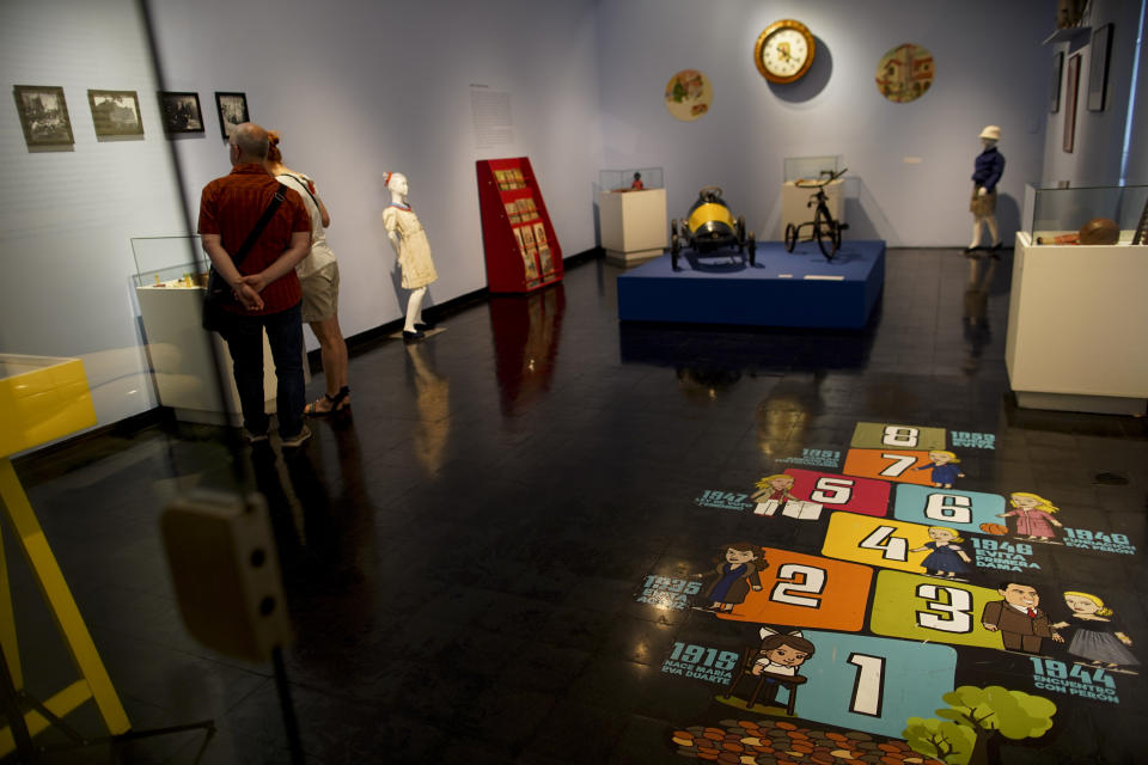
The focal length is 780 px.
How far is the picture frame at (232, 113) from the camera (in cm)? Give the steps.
Edge pixels: (218, 91), (226, 140)
Physical size ≈ 38.3 cm
Apparent size = sqrt((226 - 218)^2 + (140 - 91)^2) = 50 px
Depth = focal length * physical size / apparent size = 780 * 38.3 / 50 = 597.5 cm
